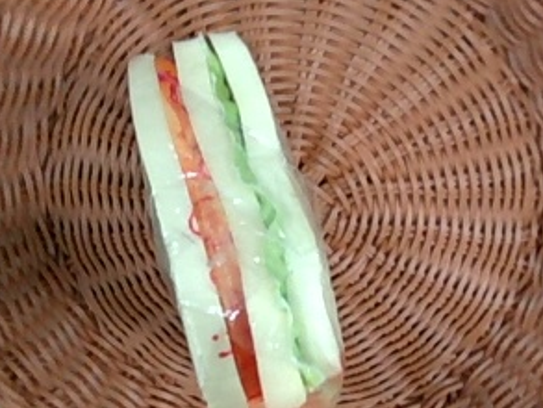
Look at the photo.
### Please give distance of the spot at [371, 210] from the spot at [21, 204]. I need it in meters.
My estimate is 0.152 meters.

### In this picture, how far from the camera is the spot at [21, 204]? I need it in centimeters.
Somewhere near 31.8 centimeters.

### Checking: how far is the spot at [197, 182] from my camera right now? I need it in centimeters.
Close to 24.8 centimeters.

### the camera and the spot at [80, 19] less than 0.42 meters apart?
yes

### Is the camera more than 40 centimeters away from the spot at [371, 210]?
no

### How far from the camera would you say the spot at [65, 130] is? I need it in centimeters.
31.9 centimeters, roughly.

